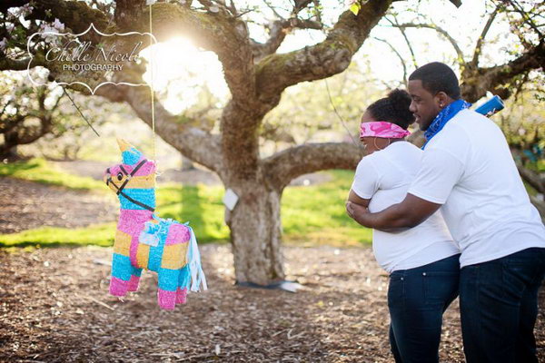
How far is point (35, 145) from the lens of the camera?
59.3 ft

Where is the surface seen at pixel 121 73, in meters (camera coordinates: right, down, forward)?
(-1.68, -1.21, 5.35)

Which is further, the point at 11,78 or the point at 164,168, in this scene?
the point at 164,168

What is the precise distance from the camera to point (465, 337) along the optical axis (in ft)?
6.89

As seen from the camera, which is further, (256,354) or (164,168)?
(164,168)

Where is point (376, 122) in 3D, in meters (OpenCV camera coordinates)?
(0.52, -0.29, 2.42)

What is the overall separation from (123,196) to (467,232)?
6.23ft

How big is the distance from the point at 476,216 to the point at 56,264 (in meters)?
6.07

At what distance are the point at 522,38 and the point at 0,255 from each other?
23.1 feet

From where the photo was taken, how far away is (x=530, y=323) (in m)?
2.15

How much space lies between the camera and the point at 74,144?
18.9m

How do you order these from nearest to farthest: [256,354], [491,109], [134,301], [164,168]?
[491,109] < [256,354] < [134,301] < [164,168]

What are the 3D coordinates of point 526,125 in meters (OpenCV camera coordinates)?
(4.34, -0.96, 8.24)

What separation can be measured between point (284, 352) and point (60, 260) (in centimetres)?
425

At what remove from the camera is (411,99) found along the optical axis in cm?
233

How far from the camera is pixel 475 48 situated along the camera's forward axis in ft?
15.1

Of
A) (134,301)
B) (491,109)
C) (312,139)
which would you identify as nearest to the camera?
(491,109)

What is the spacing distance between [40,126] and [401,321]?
8.74 meters

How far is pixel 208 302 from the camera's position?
5.29m

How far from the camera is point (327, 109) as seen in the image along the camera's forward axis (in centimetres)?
954

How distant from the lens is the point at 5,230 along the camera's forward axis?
8.83m

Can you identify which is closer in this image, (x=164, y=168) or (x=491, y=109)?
(x=491, y=109)

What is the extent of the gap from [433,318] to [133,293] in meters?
4.14
